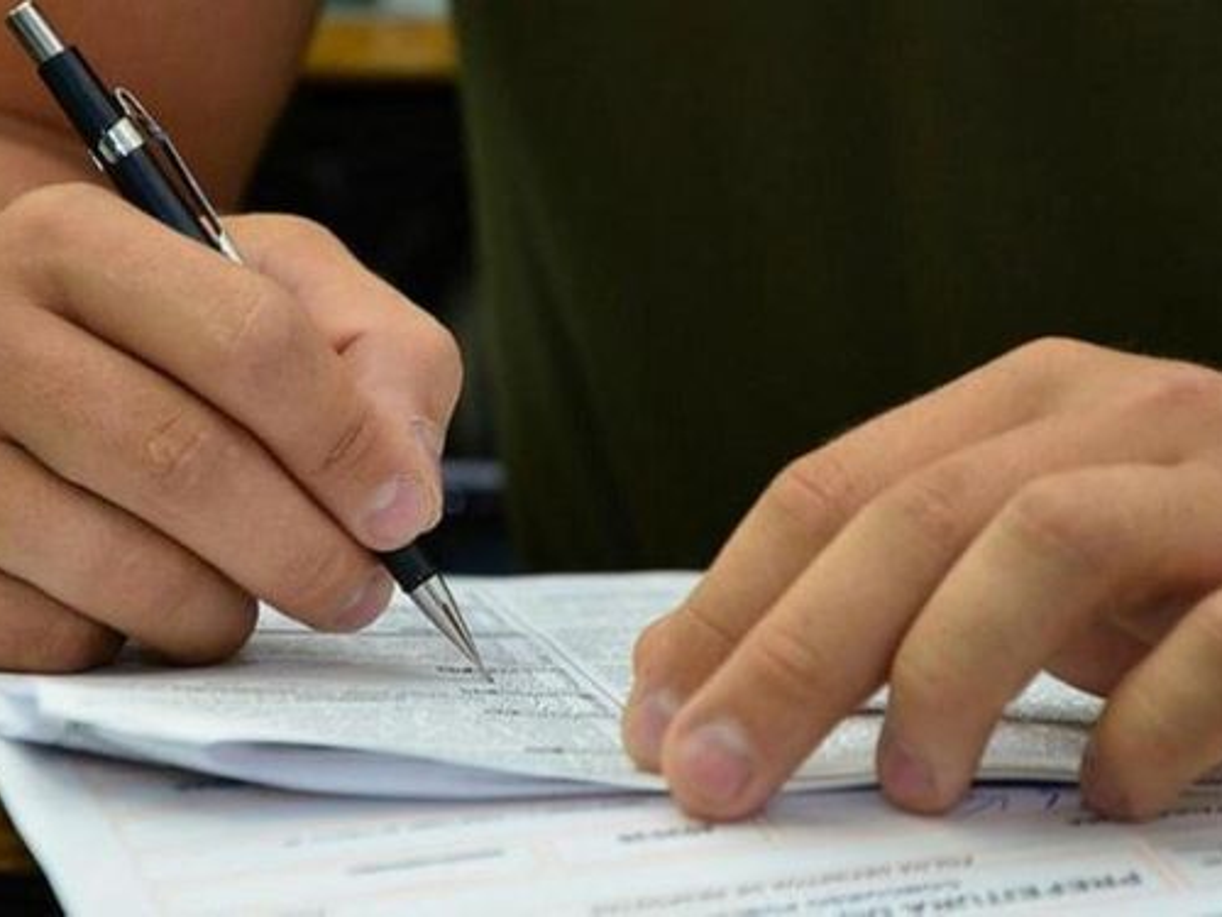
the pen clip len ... 3.6 centimeters
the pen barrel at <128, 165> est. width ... 0.9 centimeters
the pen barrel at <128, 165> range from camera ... 58.7 centimeters
